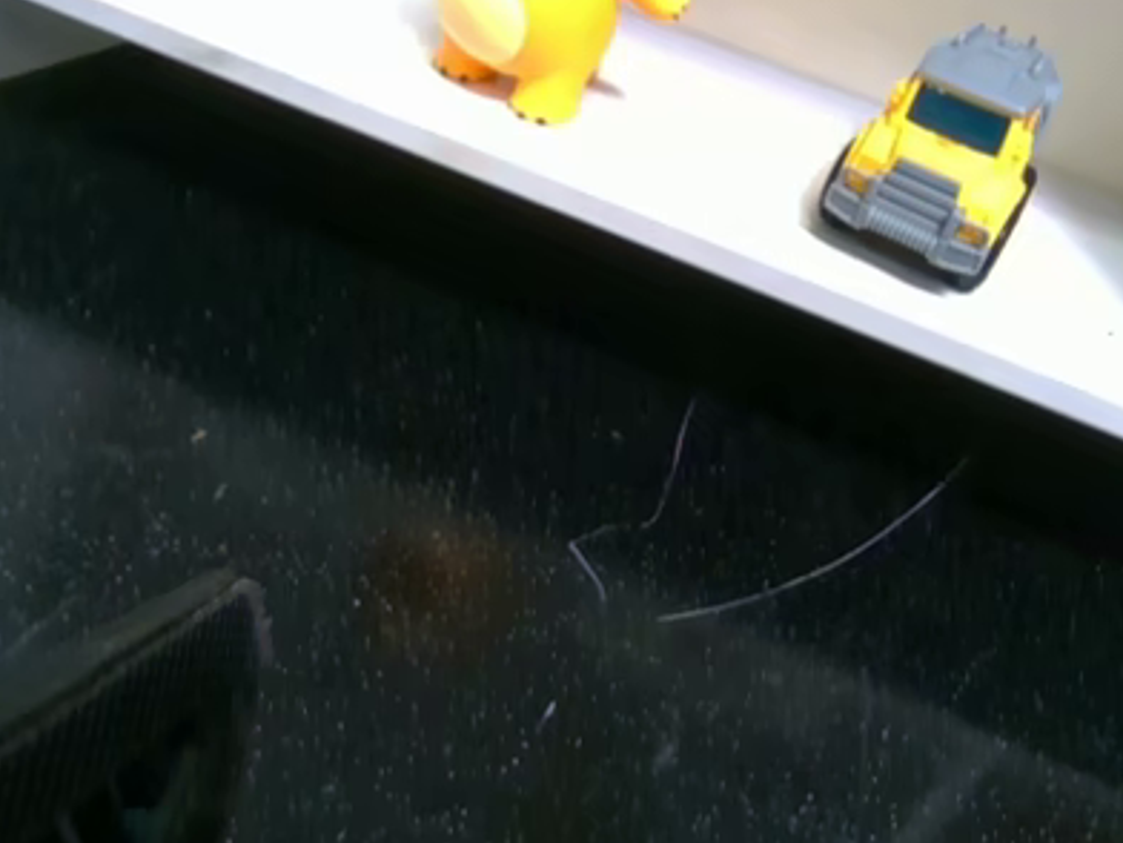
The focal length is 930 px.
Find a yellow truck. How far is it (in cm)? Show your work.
Location: (932, 182)
Opposite edges: (886, 108), (1031, 182)
Size in pixels = sqrt((1031 - 886)**2 + (182 - 108)**2) = 163 px
Physical size ~ 5.3 cm
Distance = focal length * physical size / size in pixels = 930 * 5.3 / 163 = 30.2 cm
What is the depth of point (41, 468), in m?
0.279
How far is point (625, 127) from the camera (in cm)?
36.0
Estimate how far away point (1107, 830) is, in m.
0.273
